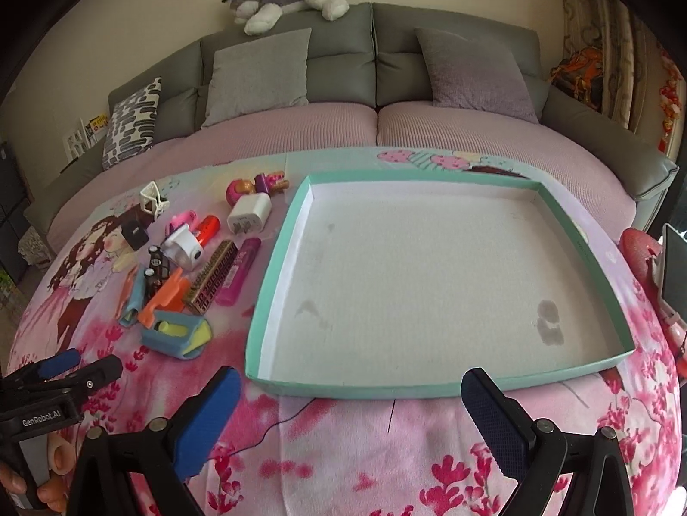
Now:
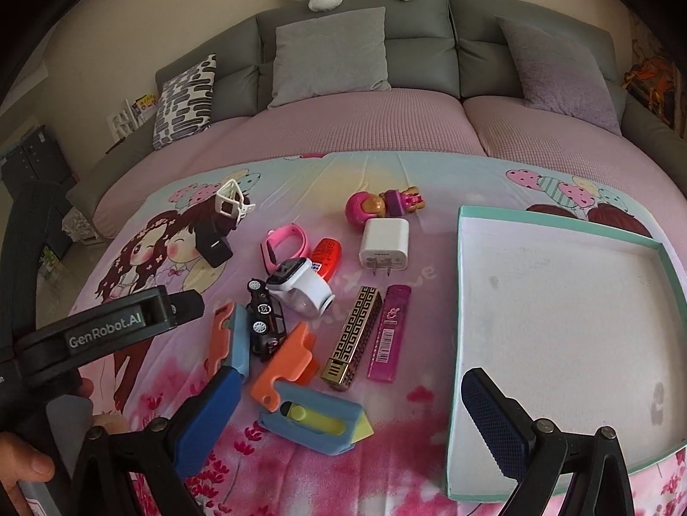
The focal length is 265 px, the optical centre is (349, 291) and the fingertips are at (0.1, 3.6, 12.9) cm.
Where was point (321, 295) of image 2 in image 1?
[191, 247]
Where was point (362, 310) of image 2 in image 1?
[218, 254]
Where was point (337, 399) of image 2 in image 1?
[189, 315]
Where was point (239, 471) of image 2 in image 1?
[127, 387]
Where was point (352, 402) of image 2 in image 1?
[199, 316]
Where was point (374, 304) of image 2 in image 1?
[228, 251]
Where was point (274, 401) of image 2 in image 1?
[150, 320]
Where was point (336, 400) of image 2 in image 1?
[188, 316]
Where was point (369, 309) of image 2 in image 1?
[222, 253]
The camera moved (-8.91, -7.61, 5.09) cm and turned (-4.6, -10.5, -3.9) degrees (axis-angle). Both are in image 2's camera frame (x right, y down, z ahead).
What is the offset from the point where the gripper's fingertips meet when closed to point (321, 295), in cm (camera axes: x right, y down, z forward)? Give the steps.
Same point in image 1: (191, 247)
Lens distortion: too large to triangulate
Depth by eye: about 19.9 cm
Right of the camera = (x - centre x) * depth / focal length = (321 - 349) * 19.9 / 265 = -2.1 cm
Down from the camera = (y - centre y) * depth / focal length = (295 - 291) * 19.9 / 265 = 0.3 cm
From the fingertips = (right, down, depth) - fingertips = (-2.1, 0.3, 19.9) - (0.1, 3.6, 12.9) = (-2.2, -3.3, 7.0) cm
Would closing now pinch that exact spot? no
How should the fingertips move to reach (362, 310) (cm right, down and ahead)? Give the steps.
Same point in image 1: (218, 254)
Lens distortion: too large to triangulate
Depth by eye: about 19.7 cm
Right of the camera = (x - centre x) * depth / focal length = (362 - 349) * 19.7 / 265 = 1.0 cm
Down from the camera = (y - centre y) * depth / focal length = (310 - 291) * 19.7 / 265 = 1.4 cm
From the fingertips = (right, down, depth) - fingertips = (1.0, 1.4, 19.7) - (0.1, 3.6, 12.9) = (0.9, -2.2, 6.8) cm
Would closing now pinch that exact spot? no
